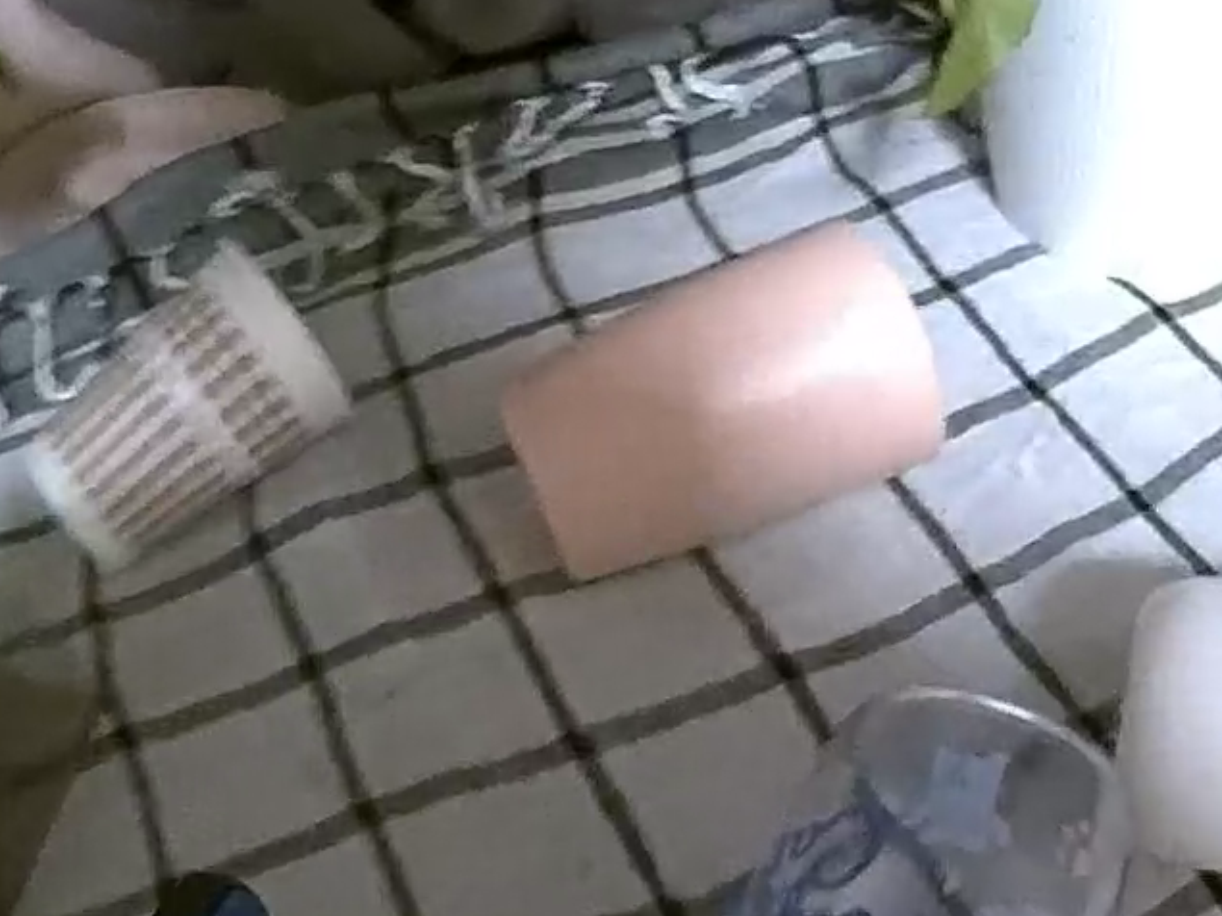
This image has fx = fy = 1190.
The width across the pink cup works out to 7 cm.
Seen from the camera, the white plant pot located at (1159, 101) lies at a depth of 33 cm.
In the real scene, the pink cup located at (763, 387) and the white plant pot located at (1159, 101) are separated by 16 cm, point to point.
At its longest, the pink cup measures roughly 11 cm.
